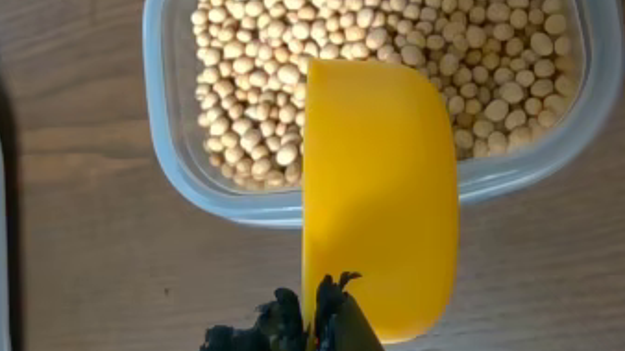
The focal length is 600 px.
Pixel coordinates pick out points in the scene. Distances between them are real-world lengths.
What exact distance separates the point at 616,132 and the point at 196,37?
0.553 feet

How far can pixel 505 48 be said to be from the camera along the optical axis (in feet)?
0.678

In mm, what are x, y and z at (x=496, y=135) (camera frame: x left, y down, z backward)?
(-60, -13, -198)

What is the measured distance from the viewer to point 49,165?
13.19 inches

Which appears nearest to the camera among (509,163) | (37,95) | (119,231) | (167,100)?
(509,163)

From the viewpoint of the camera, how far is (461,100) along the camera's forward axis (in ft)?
0.670

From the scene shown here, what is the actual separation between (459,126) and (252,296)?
5.25 inches

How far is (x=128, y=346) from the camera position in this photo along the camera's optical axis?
310 millimetres

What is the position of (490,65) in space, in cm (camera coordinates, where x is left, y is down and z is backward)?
(-6.1, -3.8, -20.5)

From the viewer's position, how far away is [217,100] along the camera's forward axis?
0.233 meters

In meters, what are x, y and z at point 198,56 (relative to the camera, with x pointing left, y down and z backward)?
(0.046, -0.048, -0.238)

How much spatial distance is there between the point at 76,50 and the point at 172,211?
113 mm

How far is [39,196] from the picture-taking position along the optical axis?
0.336 meters

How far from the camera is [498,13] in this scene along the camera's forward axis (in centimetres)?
20.6

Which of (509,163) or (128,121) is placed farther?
(128,121)

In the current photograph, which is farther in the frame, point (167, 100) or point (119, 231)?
point (119, 231)

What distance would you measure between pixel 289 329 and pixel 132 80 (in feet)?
0.845

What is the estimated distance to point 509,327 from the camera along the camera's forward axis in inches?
9.65

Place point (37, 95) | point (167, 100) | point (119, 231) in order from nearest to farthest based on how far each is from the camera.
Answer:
1. point (167, 100)
2. point (119, 231)
3. point (37, 95)

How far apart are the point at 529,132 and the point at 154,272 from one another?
19.8cm

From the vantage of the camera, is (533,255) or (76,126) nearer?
(533,255)

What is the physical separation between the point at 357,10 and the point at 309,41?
0.071 ft

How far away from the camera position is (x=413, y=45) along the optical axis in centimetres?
21.0
